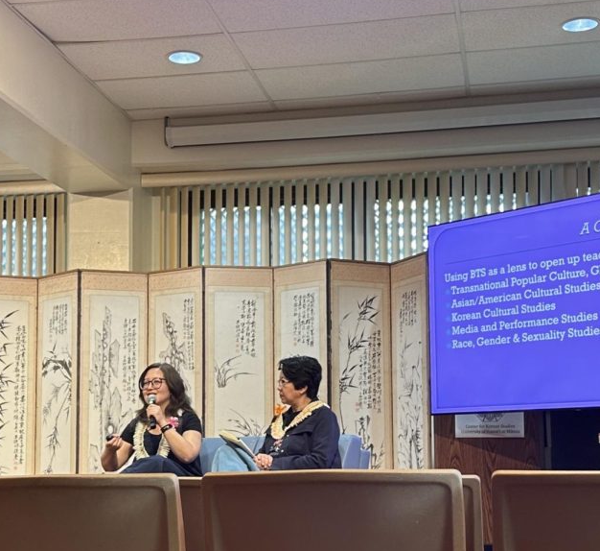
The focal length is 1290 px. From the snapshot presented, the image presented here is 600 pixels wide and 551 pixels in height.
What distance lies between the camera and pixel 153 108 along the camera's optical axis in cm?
865

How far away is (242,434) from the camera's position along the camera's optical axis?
7896mm

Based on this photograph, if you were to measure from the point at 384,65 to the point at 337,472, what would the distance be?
5.70m

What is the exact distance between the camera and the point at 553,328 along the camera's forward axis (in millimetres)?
6238

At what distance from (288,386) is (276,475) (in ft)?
12.4

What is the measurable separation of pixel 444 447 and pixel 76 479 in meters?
4.60

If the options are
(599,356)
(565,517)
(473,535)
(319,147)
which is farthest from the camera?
(319,147)

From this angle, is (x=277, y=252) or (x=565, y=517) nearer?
(x=565, y=517)

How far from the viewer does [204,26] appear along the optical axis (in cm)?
704

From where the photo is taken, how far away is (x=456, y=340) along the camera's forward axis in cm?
671

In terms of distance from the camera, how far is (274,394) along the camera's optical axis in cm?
792

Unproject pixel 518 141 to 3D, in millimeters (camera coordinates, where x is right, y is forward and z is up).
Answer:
(1415, 8492, 871)

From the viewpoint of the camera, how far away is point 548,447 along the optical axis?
247 inches

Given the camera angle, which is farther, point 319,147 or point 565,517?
point 319,147

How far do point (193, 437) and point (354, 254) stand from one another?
2.94m

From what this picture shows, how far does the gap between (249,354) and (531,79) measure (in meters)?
2.47

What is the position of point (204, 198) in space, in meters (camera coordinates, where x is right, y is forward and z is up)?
(-0.68, 9.24, 0.55)

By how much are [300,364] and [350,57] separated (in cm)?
226

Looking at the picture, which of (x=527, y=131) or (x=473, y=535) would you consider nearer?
(x=473, y=535)

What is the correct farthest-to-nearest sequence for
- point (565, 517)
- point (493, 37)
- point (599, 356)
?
point (493, 37) > point (599, 356) > point (565, 517)

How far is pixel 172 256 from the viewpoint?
9.15 meters

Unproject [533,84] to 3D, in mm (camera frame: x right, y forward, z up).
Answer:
(1486, 8330, 1216)

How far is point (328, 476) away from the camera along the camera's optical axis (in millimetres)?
2409
